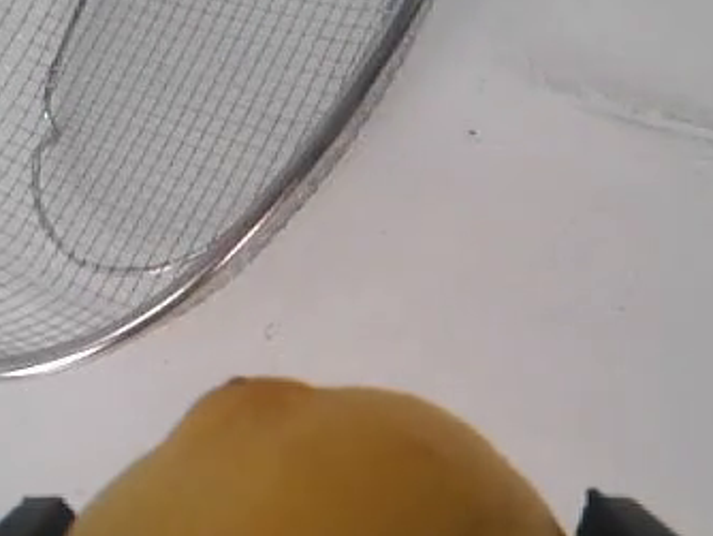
1. Let me know the depth of the spot at (x=212, y=131).
Options: 722mm | 2980mm | 1467mm | 355mm
355mm
2. Give me the depth of the spot at (x=227, y=20).
Options: 626mm | 371mm | 1775mm | 1054mm
371mm
3. Distance of the spot at (x=71, y=517) from the lens?
Options: 253mm | 166mm | 384mm | 109mm
109mm
4. Compute the depth of the spot at (x=368, y=180) in camera coordinates.
Options: 596mm | 1933mm | 1073mm | 331mm
331mm
5. Taking 700mm as the threshold, is the spot at (x=571, y=22) beyond it from the camera?
Options: Yes | No
No
6. depth of the spot at (x=18, y=67)
Options: 575mm | 391mm | 845mm
391mm
7. From the camera, how far is the spot at (x=284, y=374)?
Options: 318mm | 1392mm | 152mm | 665mm
318mm
